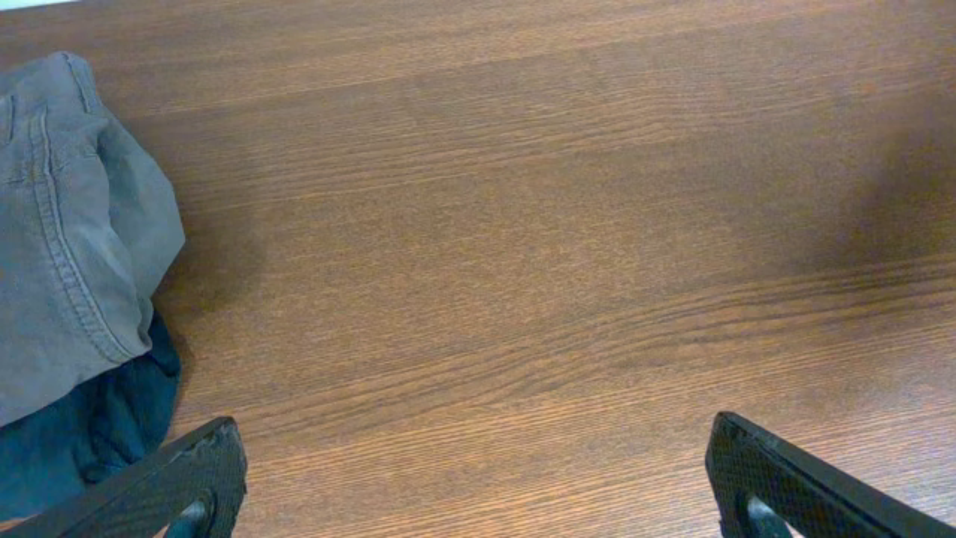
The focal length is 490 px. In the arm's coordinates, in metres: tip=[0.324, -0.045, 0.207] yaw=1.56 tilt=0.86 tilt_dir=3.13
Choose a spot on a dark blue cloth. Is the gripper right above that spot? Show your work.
Dark blue cloth: at (90, 426)
Going straight down, the gripper lands at: (479, 464)
Error right in the picture ≈ -0.219 m
Error up in the picture ≈ 0.017 m
Picture right, in the arm's axes = (cos(yaw), sin(yaw)) = (cos(1.56), sin(1.56)) = (0.011, 1.000)
Picture up, in the arm's axes = (-sin(yaw), cos(yaw)) = (-1.000, 0.011)
Move = error right × picture right + error up × picture up = -0.219 × (0.011, 1.000) + 0.017 × (-1.000, 0.011) = (-0.019, -0.219) m
Goal = tip + move = (0.324, -0.045) + (-0.019, -0.219) = (0.305, -0.264) m
Distance to move = √((-0.019)² + (-0.219)²) = 0.220 m
Lined up (within 0.02 m)? 0.220 ≥ 0.02, so no
